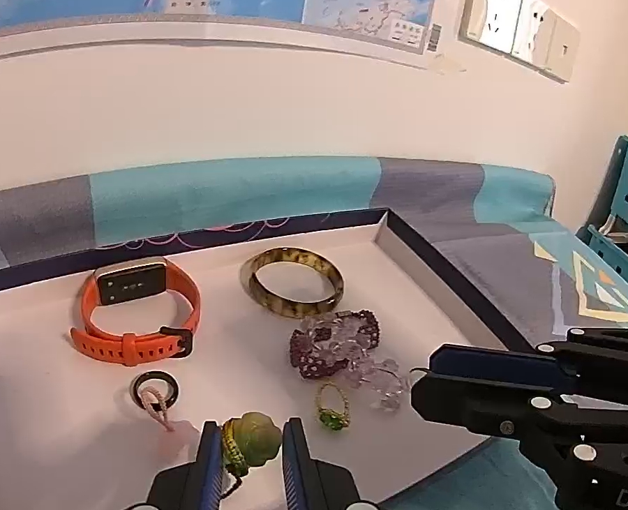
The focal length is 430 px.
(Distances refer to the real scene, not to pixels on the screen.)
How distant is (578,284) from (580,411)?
35.1 centimetres

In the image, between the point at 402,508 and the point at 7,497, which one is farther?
the point at 402,508

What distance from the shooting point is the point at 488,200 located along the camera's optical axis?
0.514 metres

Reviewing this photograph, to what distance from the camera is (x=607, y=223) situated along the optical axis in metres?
0.774

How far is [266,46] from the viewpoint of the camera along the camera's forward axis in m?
0.296

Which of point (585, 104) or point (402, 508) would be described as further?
point (585, 104)

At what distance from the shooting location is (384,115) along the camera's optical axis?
390 millimetres

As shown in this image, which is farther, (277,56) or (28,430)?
(277,56)

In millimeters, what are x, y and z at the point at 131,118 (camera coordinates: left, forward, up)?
(123, 272, 100)

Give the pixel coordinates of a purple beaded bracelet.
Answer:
[333, 345]

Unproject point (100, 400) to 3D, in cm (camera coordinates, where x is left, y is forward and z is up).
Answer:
(9.9, 17.4, -6.6)

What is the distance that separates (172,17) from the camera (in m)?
0.249

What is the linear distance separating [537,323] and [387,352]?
0.155 meters

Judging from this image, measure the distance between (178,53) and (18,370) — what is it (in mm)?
227

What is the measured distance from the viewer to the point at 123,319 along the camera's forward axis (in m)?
0.218

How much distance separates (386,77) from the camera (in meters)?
0.368

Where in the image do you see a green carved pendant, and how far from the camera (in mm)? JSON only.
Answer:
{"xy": [255, 439], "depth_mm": 112}

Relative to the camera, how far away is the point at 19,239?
0.799ft

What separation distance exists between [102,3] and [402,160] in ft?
0.998
